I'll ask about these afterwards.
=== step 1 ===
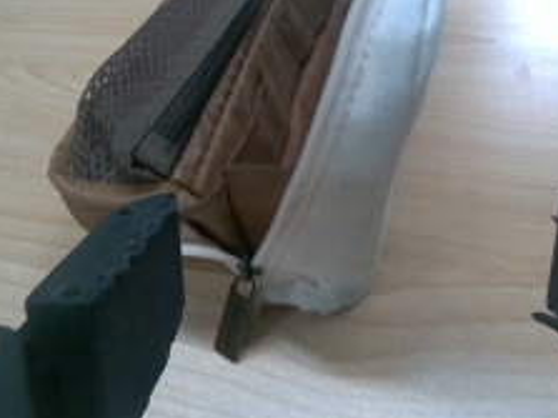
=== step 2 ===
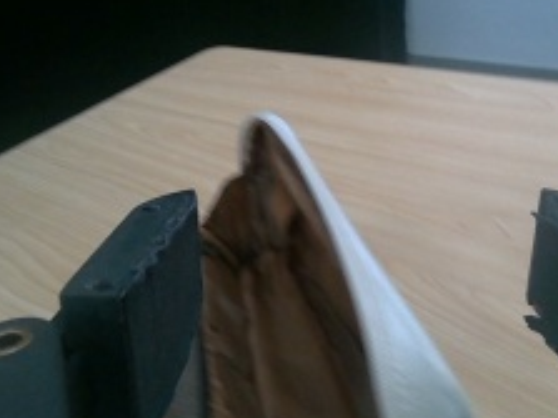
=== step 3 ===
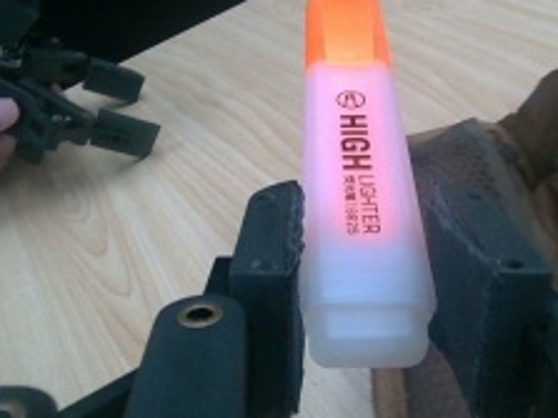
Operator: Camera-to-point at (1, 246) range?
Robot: 13.4 inches
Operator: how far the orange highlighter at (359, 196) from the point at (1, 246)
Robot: 11.8 inches
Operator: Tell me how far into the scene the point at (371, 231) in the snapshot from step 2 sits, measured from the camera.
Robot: 13.4 inches
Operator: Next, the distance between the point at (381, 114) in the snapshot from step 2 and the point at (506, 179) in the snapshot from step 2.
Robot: 5.8 inches
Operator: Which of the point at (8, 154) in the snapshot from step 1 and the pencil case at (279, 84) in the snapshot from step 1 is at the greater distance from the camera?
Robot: the point at (8, 154) in the snapshot from step 1
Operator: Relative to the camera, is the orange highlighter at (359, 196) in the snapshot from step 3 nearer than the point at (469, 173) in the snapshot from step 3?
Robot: yes
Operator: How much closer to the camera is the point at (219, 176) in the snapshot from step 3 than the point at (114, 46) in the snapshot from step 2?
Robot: 25.1 inches
